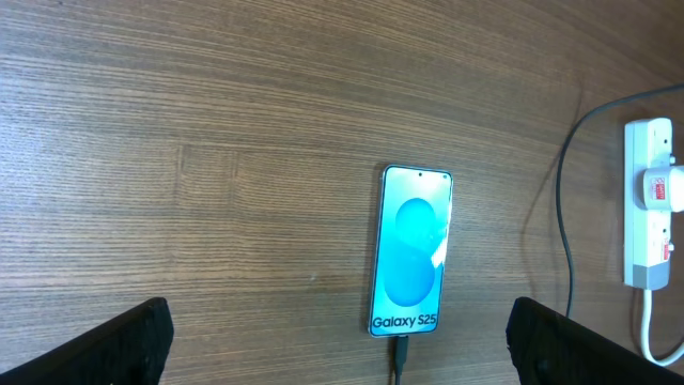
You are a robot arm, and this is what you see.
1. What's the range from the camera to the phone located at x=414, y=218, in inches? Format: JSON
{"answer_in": 11.8}
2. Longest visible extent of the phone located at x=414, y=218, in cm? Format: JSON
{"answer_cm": 14.5}
